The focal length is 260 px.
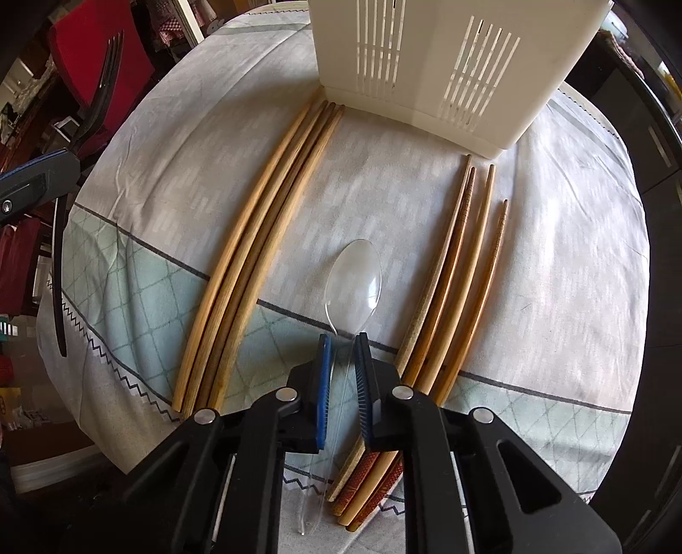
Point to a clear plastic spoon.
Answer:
(353, 286)

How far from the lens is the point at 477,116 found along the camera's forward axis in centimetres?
11.4

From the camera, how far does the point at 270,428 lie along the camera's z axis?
63mm

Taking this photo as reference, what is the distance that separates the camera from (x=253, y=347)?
0.430 feet

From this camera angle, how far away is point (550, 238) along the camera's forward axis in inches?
5.24

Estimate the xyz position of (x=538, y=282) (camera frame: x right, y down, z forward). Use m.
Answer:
(0.124, 0.001, 0.128)

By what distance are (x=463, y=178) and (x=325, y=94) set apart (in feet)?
0.38

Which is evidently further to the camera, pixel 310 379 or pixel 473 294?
pixel 473 294

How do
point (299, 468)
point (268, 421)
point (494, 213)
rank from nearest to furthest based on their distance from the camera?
point (268, 421) < point (299, 468) < point (494, 213)

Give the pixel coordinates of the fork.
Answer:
(101, 77)

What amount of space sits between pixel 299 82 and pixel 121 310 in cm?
22.0

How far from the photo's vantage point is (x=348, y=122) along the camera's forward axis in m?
0.15

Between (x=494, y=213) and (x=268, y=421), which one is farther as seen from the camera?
(x=494, y=213)

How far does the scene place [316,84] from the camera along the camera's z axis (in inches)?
6.46

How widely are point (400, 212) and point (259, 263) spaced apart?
0.268 ft

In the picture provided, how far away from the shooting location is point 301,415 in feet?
0.24

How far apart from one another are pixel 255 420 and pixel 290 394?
1.5cm

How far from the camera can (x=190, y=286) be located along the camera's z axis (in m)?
0.14

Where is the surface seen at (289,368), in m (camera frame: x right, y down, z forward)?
(-0.025, 0.045, 0.129)
